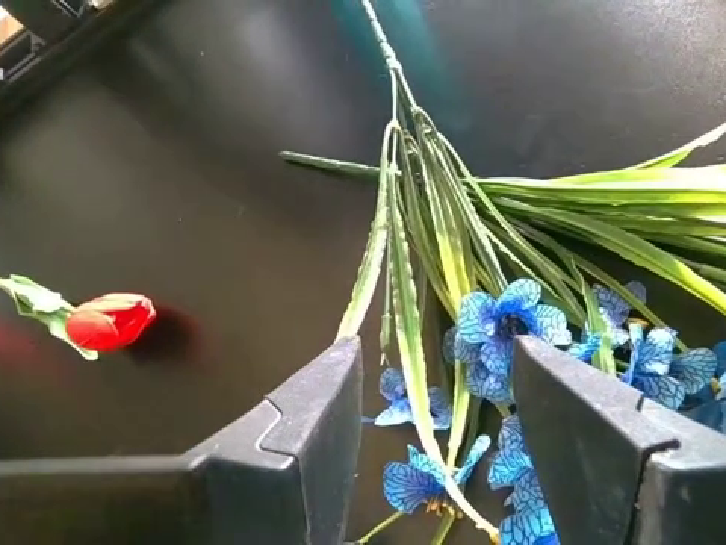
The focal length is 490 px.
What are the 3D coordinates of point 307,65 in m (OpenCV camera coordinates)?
(-0.034, -0.131, 0.314)

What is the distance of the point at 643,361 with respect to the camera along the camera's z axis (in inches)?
5.92

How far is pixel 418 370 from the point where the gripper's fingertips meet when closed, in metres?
0.074

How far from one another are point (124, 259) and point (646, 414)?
309mm

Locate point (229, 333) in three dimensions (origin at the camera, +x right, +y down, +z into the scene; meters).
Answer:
(-0.067, 0.031, 0.255)

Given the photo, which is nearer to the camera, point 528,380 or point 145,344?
point 528,380

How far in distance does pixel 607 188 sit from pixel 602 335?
54mm

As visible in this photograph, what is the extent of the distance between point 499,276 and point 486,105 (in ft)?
0.360

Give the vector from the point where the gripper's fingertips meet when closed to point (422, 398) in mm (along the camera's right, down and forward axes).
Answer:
(3, 27, 68)

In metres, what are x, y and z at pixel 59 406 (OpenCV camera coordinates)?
(-0.168, 0.075, 0.285)

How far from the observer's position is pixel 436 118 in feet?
0.836

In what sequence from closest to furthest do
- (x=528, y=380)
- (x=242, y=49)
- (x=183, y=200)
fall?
(x=528, y=380) → (x=183, y=200) → (x=242, y=49)

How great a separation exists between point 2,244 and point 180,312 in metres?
0.193

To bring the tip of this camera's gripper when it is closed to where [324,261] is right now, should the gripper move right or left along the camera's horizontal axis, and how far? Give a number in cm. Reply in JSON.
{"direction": "left", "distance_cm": 3.8}

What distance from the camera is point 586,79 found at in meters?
0.226

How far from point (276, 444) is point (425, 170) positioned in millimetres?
171

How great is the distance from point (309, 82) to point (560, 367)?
0.268 metres

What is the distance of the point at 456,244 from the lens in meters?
0.191

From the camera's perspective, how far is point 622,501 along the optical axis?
62 mm

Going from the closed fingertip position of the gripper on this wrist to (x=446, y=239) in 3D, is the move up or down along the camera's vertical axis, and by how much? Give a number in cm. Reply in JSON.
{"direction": "up", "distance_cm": 3.1}

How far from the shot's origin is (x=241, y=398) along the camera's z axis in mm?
237

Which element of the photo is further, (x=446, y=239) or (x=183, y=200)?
(x=183, y=200)

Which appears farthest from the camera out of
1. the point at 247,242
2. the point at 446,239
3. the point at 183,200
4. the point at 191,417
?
the point at 183,200

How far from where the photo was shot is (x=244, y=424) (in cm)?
6.7

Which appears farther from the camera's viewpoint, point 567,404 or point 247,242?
point 247,242

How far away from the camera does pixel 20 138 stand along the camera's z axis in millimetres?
427

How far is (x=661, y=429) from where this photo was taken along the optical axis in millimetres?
62
